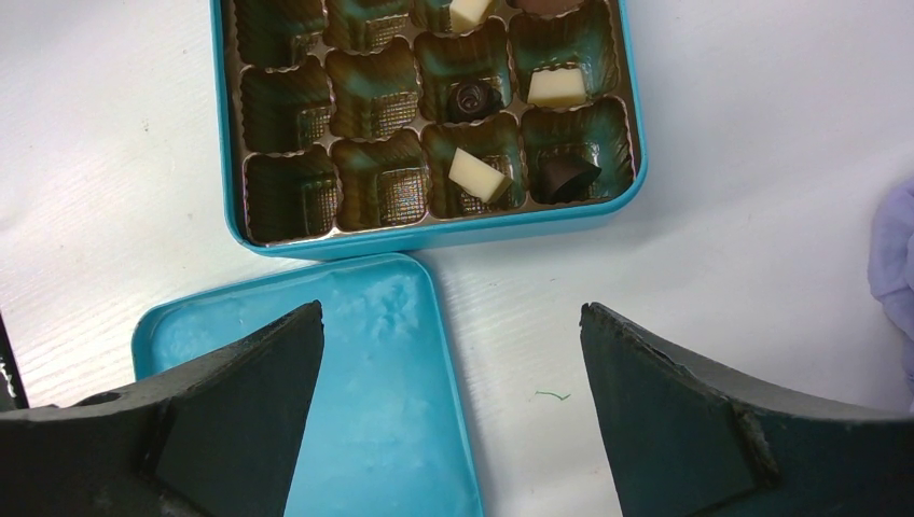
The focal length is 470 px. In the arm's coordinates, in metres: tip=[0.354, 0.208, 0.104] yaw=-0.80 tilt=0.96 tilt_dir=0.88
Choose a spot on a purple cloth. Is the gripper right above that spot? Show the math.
Purple cloth: at (889, 274)
Going straight down, the gripper lands at: (479, 303)
Error right in the picture ≈ 0.184 m
Error up in the picture ≈ 0.014 m
Picture right, in the arm's axes = (cos(yaw), sin(yaw)) = (cos(-0.80), sin(-0.80)) = (0.697, -0.717)
Picture up, in the arm's axes = (-sin(yaw), cos(yaw)) = (0.717, 0.697)
Move = error right · picture right + error up · picture up = 0.184 · (0.697, -0.717) + 0.014 · (0.717, 0.697) = (0.138, -0.122) m
New position = tip + move = (0.354, 0.208) + (0.138, -0.122) = (0.492, 0.086) m
Length of the move = √(0.138² + (-0.122)²) = 0.184 m
Lined up (within 0.02 m)? 0.184 ≥ 0.02, so no
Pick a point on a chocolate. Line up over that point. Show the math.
Chocolate: at (474, 101)
Going straight down, the gripper lands at: (479, 303)
Error right in the picture ≈ -0.001 m
Error up in the picture ≈ 0.100 m
Picture right, in the arm's axes = (cos(yaw), sin(yaw)) = (cos(-0.80), sin(-0.80)) = (0.697, -0.717)
Picture up, in the arm's axes = (-sin(yaw), cos(yaw)) = (0.717, 0.697)
Move = error right · picture right + error up · picture up = -0.001 · (0.697, -0.717) + 0.100 · (0.717, 0.697) = (0.071, 0.070) m
New position = tip + move = (0.354, 0.208) + (0.071, 0.070) = (0.425, 0.278) m
Length of the move = √(0.071² + 0.070²) = 0.100 m
Lined up to begin with (within 0.02 m)? 0.100 ≥ 0.02, so no
